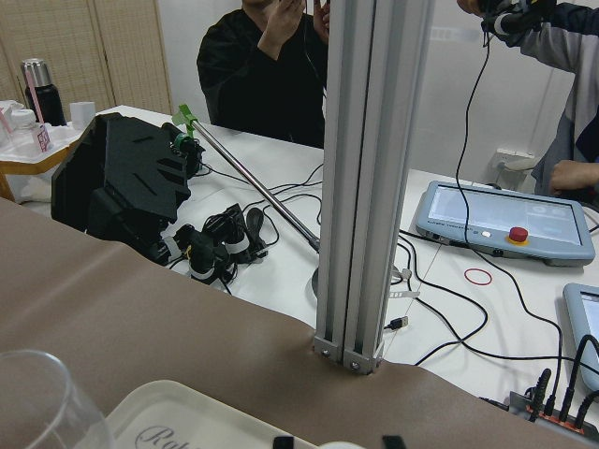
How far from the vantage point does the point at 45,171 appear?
0.857m

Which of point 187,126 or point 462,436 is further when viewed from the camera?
point 187,126

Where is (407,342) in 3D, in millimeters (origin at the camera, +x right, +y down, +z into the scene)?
(149, 167, 603)

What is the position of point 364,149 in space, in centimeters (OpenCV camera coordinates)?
(4.7, -5.4, 31.5)

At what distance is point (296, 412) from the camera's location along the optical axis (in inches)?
15.49

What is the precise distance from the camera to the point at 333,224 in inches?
14.32

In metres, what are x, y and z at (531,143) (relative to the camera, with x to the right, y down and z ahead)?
(1.098, -0.380, 2.061)

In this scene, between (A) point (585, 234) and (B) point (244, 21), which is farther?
(B) point (244, 21)

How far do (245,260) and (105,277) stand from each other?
0.689 feet

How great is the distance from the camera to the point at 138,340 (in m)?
0.465

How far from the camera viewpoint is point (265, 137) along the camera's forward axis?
126.0 centimetres

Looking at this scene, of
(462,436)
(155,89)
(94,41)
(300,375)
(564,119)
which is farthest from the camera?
(155,89)

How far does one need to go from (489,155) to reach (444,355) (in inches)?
72.33

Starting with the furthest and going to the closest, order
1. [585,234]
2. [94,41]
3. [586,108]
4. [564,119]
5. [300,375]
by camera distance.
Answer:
[94,41] > [564,119] > [586,108] > [585,234] > [300,375]

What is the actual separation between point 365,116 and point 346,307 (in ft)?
0.597

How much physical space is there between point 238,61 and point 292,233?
668 mm

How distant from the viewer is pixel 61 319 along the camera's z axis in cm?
49.2

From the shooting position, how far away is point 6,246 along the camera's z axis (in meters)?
0.612

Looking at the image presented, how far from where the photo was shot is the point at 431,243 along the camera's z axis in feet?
2.653

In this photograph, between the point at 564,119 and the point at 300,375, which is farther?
the point at 564,119

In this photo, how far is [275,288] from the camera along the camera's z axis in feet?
2.283

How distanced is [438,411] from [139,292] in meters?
0.361

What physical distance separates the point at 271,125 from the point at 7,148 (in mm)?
679
